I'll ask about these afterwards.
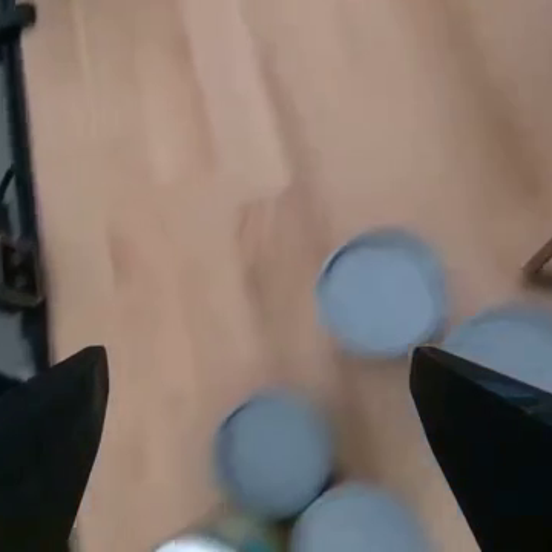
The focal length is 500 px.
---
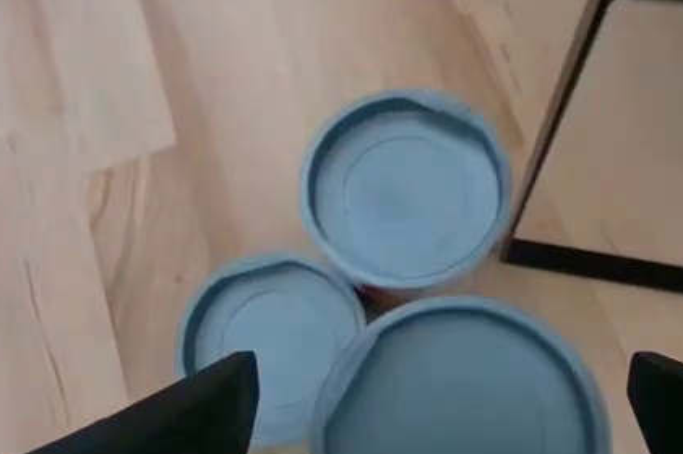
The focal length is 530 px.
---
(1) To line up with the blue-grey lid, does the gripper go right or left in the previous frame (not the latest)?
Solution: right
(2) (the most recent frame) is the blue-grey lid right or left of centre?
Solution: right
